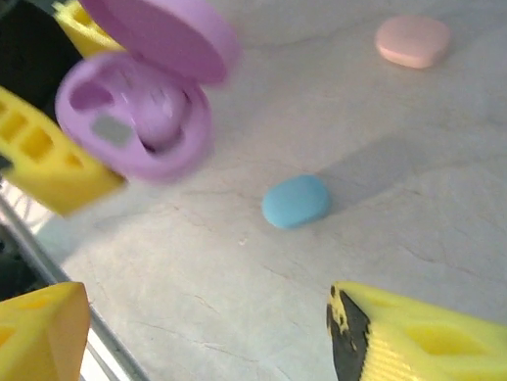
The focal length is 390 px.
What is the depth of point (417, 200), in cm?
31.4
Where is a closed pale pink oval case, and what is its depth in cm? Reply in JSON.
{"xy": [413, 40], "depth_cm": 33.7}
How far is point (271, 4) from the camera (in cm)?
46.8
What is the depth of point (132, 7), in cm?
11.1
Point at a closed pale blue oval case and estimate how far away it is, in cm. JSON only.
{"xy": [294, 202], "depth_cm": 34.0}
